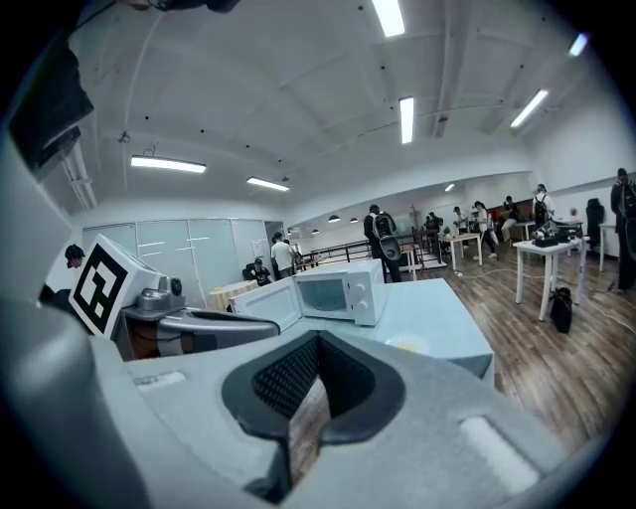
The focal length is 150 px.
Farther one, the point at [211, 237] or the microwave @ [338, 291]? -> The point at [211, 237].
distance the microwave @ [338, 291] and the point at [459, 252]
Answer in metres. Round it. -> 4.7 metres.
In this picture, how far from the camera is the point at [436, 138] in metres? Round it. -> 2.7 metres.
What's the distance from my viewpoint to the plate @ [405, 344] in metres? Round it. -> 0.4 metres.
